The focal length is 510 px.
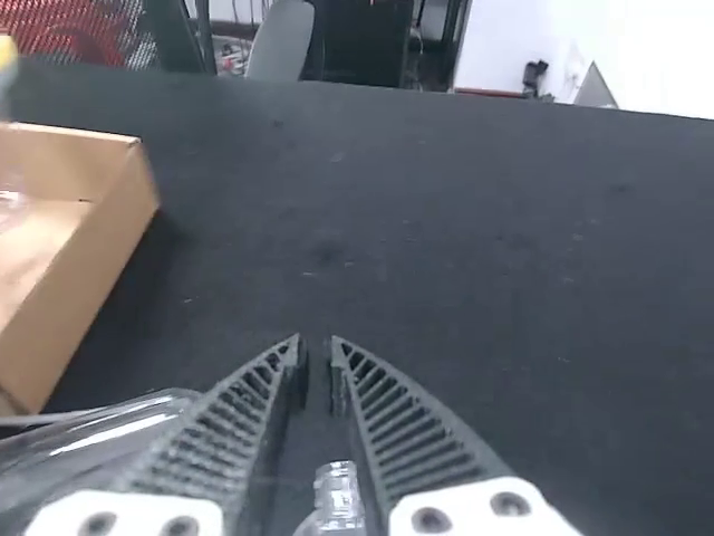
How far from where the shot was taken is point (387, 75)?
1.306 meters

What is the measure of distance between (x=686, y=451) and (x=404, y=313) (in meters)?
0.137

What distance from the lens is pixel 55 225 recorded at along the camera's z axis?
0.299m

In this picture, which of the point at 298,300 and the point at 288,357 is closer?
the point at 288,357

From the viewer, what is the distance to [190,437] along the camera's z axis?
0.302 feet

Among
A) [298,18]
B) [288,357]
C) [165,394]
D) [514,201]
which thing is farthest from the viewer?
[298,18]

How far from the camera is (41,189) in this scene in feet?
1.018

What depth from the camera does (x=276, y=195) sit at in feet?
1.029

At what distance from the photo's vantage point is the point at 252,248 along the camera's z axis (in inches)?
11.24

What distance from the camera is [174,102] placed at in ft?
1.226

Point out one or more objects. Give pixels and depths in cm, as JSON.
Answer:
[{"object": "uncapped bottle", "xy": [335, 491], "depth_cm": 18.2}]

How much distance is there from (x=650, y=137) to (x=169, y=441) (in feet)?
1.277

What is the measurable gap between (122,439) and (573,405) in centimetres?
19.8

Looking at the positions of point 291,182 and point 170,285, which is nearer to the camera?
point 170,285

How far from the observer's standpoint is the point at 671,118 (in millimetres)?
380

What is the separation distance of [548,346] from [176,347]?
18.2cm

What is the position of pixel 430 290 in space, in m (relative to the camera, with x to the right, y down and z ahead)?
(0.043, 0.015, 0.270)

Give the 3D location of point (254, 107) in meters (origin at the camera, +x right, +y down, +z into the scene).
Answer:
(-0.070, -0.114, 0.373)
